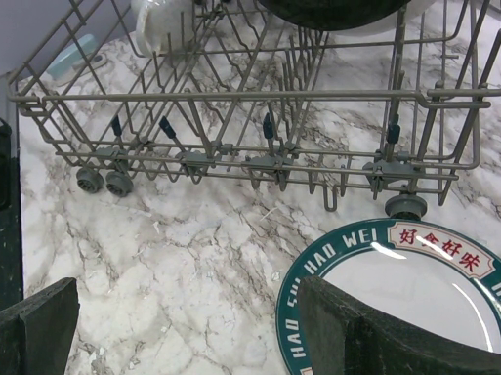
Ignoring sideways offset, the plate at (420,272) is ahead of the fingertips along the gripper's axis by 0.112 m.
From the hand's current position, the plate at (420,272) is to the right.
Distance from the fingertips to the dish rack at (354,127): 0.400 m.
